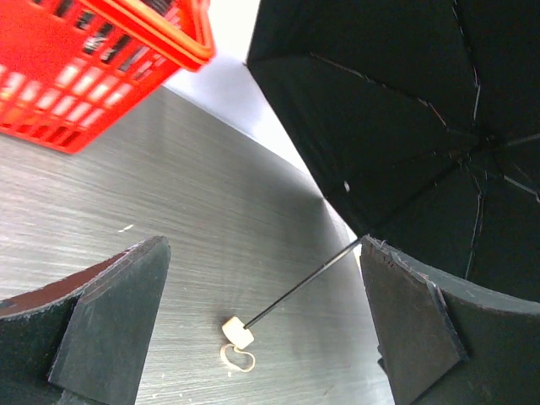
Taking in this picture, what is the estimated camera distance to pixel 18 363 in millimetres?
61

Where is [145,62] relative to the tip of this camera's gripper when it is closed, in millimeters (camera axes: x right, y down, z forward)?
(-113, -150, 157)

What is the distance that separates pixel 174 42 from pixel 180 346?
13.30 inches

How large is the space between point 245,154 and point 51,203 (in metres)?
0.416

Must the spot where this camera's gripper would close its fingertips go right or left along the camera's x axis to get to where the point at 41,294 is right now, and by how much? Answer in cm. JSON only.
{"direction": "left", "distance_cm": 5.6}

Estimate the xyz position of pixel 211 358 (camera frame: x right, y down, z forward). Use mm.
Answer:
(-78, 201, 430)

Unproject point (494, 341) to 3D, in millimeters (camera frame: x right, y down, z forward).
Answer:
(42, 26, 61)

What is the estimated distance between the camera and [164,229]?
468mm

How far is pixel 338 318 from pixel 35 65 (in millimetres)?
658

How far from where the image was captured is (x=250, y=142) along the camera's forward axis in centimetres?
76.2

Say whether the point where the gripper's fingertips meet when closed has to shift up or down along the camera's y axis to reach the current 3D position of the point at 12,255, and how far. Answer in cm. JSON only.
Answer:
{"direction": "down", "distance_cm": 3.1}

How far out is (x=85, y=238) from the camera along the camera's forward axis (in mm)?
378

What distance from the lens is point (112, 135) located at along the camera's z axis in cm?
47.4

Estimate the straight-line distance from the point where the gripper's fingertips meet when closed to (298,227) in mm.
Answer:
607

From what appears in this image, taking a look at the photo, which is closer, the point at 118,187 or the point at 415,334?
the point at 415,334

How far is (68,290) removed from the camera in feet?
0.284

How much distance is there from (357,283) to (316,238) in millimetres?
175

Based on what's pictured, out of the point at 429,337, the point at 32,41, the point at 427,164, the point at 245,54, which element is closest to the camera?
the point at 429,337

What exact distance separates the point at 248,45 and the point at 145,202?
0.376m

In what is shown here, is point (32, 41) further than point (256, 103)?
No

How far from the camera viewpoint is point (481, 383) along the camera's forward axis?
6.8 centimetres

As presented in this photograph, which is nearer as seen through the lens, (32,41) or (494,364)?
(494,364)

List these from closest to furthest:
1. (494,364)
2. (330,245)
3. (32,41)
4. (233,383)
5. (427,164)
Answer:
(494,364)
(32,41)
(233,383)
(427,164)
(330,245)

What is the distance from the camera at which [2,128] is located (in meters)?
0.354

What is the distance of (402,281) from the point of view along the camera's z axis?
103 millimetres

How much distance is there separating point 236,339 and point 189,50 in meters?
0.355

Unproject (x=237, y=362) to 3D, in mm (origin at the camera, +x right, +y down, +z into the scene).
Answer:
(-46, 220, 458)
